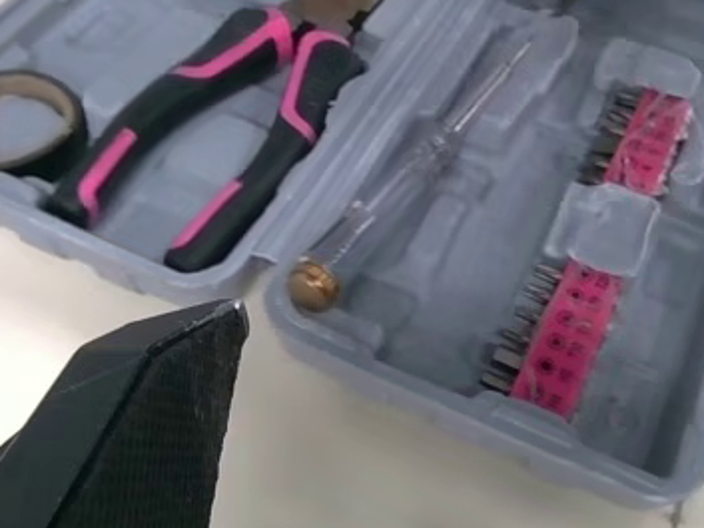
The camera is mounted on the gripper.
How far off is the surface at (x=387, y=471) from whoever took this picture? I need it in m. about 0.20 m
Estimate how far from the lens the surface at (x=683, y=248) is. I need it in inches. about 9 in
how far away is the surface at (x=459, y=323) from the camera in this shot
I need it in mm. about 216 mm
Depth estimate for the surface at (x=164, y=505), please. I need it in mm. about 77 mm
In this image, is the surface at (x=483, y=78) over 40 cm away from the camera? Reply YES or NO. NO
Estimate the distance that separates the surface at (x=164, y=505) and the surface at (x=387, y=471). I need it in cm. about 13 cm
